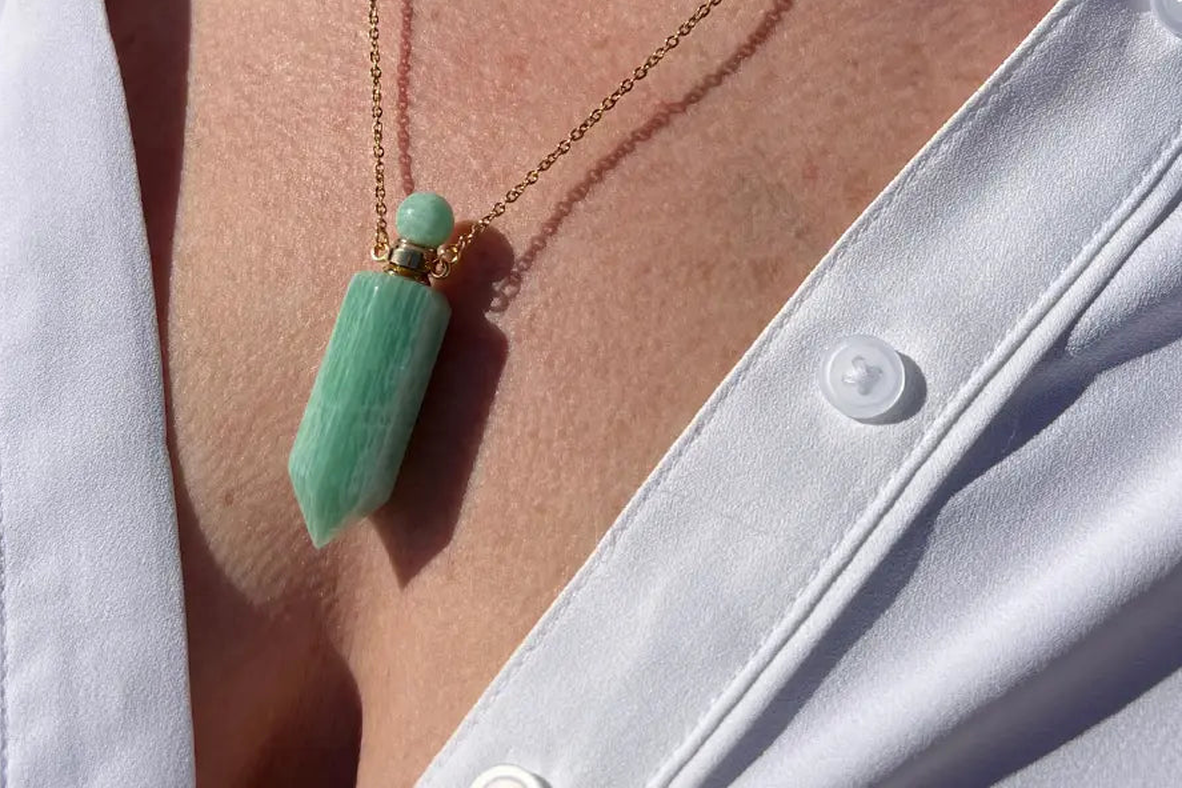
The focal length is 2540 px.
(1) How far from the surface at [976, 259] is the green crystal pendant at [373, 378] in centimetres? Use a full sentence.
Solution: The distance from the green crystal pendant at [373, 378] to the surface at [976, 259] is 8.2 cm.
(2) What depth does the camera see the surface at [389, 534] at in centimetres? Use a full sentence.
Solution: In camera coordinates, the surface at [389, 534] has a depth of 34.8 cm.
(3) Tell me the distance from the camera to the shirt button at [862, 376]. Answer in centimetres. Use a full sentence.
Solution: The distance from the camera to the shirt button at [862, 376] comes out to 32.6 cm.
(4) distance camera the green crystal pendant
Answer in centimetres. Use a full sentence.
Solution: The green crystal pendant is at a depth of 34.4 cm.
